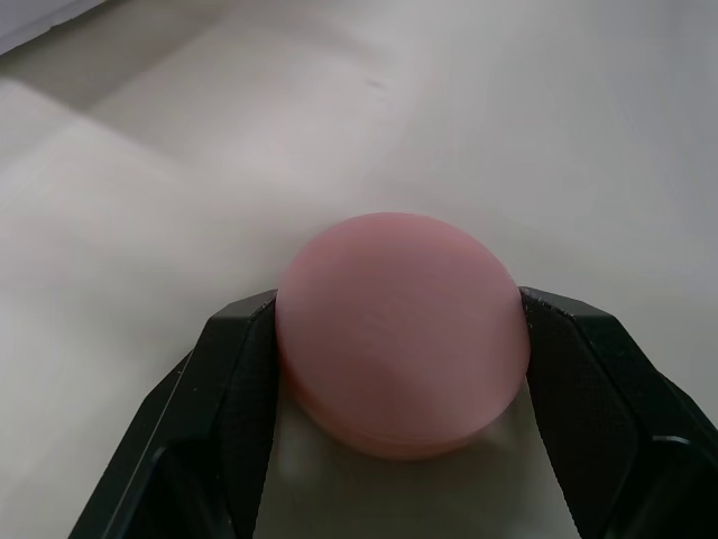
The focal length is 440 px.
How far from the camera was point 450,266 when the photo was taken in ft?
0.291

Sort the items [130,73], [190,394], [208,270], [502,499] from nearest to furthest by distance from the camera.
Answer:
1. [190,394]
2. [502,499]
3. [208,270]
4. [130,73]

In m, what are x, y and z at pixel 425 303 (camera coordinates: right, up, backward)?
(0.013, -0.007, -0.084)

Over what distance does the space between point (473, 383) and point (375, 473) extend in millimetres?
30

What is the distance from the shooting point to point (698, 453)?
54 millimetres

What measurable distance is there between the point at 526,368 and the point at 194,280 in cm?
7.9

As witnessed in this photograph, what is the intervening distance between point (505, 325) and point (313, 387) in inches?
1.50

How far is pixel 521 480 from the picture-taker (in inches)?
3.49

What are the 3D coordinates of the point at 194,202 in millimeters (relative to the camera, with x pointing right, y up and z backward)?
(-46, 18, -124)

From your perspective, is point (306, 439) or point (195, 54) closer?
point (306, 439)

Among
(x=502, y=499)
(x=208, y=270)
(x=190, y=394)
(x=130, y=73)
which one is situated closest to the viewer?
(x=190, y=394)

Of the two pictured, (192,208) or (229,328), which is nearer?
(229,328)

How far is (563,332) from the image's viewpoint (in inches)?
2.90

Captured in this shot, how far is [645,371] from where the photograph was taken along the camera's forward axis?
6.2 cm

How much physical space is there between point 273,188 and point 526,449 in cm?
9.4

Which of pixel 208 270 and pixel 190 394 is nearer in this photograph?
pixel 190 394

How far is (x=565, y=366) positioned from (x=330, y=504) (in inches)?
2.00

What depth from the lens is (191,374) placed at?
0.063m

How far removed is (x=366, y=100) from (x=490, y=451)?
121mm

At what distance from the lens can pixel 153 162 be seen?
0.430 ft

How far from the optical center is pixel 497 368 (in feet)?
0.260

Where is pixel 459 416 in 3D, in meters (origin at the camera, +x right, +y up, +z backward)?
(0.017, -0.025, -0.074)

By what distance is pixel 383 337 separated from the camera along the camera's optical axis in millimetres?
79
